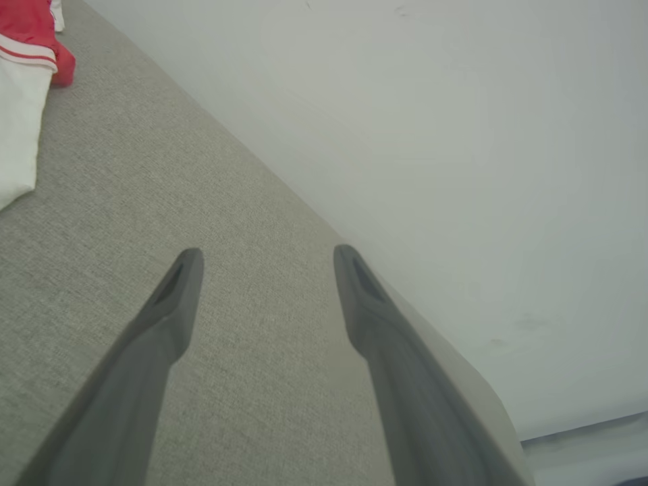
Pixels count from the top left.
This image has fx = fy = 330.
Find the distance between the spot at pixel (389, 193) and the spot at pixel (453, 153). Measure in cm. No need to be exact.
~13 centimetres
farther from camera: the spot at pixel (25, 248) or the spot at pixel (389, 193)?
the spot at pixel (389, 193)
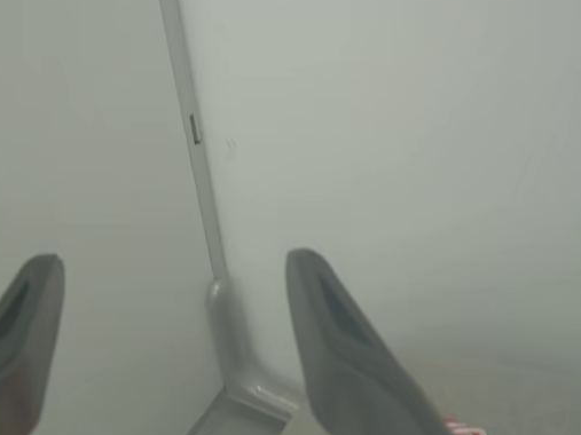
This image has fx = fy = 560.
Find the distance between the spot at pixel (268, 412) and the spot at pixel (242, 346). Measure in cm. No need to be exact.
~9 centimetres
farther from camera: the spot at pixel (242, 346) or the spot at pixel (236, 107)?
the spot at pixel (242, 346)
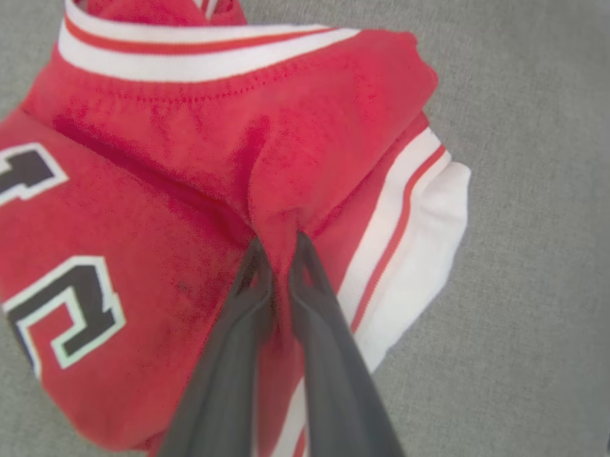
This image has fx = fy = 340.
Find the distance between the spot at pixel (572, 82) and the spot at pixel (606, 82). Measure in cm. No need to be exact.
~3 centimetres
farther from camera: the spot at pixel (545, 50) or the spot at pixel (472, 308)?
the spot at pixel (545, 50)
